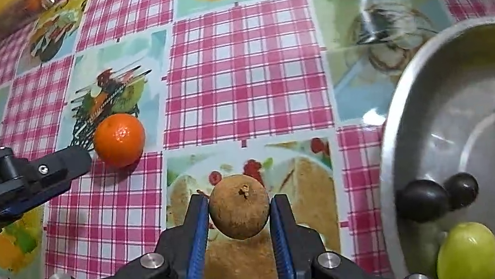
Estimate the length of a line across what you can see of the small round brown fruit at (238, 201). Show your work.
True span ≈ 2.7 cm
Endpoints: (238, 174), (238, 239)
Span in pixels = 239 - 174 = 65 px
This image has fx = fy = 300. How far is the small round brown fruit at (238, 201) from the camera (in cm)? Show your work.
Depth = focal length * true span / span in pixels = 300 * 2.7 / 65 = 12.5 cm
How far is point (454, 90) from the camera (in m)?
0.17
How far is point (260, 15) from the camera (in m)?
0.24
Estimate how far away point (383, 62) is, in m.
0.20
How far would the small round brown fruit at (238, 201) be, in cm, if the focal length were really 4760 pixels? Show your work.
Depth = focal length * true span / span in pixels = 4760 * 2.7 / 65 = 197.7 cm
